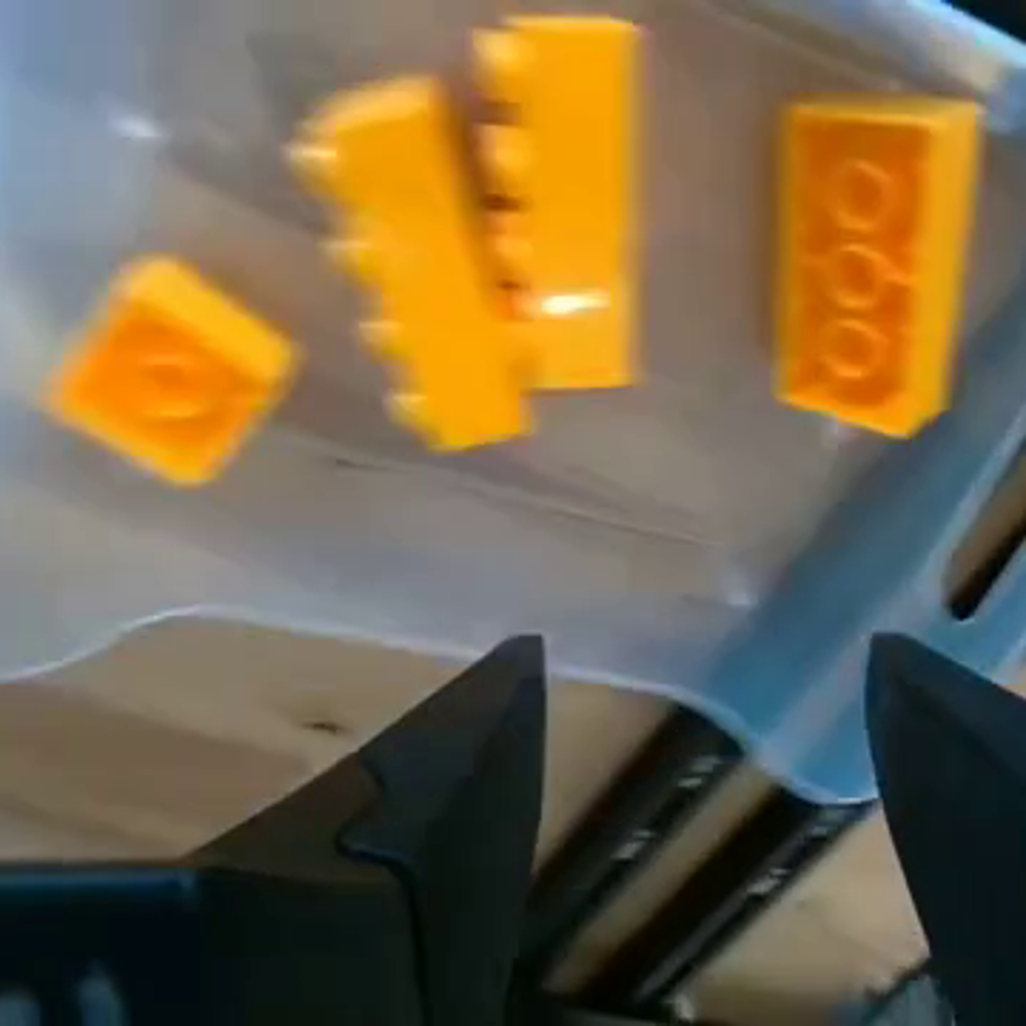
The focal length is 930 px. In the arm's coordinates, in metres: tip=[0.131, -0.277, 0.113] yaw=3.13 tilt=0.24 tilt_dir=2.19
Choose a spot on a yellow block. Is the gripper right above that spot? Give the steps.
Yellow block: pixel (557, 66)
Going straight down, the gripper lands at: (614, 375)
Error right in the image ≈ -0.009 m
Error up in the image ≈ 0.056 m
Image right, in the arm's axes = (cos(yaw), sin(yaw)) = (cos(3.13), sin(3.13)) = (-1.000, 0.012)
Image up, in the arm's axes = (-sin(yaw), cos(yaw)) = (-0.012, -1.000)
Move = error right × image right + error up × image up = -0.009 × (-1.000, 0.012) + 0.056 × (-0.012, -1.000) = (0.008, -0.056) m
New position = tip + move = (0.131, -0.277) + (0.008, -0.056) = (0.139, -0.333) m
Distance to move = √(0.008² + (-0.056)²) = 0.057 m
Lined up (within 0.02 m)? 0.057 ≥ 0.02, so no
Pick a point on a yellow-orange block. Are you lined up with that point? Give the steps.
Yellow-orange block: pixel (879, 155)
Going straight down, the gripper lands at: (614, 375)
Error right in the image ≈ 0.053 m
Error up in the image ≈ 0.039 m
Image right, in the arm's axes = (cos(yaw), sin(yaw)) = (cos(3.13), sin(3.13)) = (-1.000, 0.012)
Image up, in the arm's axes = (-sin(yaw), cos(yaw)) = (-0.012, -1.000)
Move = error right × image right + error up × image up = 0.053 × (-1.000, 0.012) + 0.039 × (-0.012, -1.000) = (-0.053, -0.038) m
New position = tip + move = (0.131, -0.277) + (-0.053, -0.038) = (0.078, -0.315) m
Distance to move = √((-0.053)² + (-0.038)²) = 0.065 m
Lined up (within 0.02 m)? 0.065 ≥ 0.02, so no
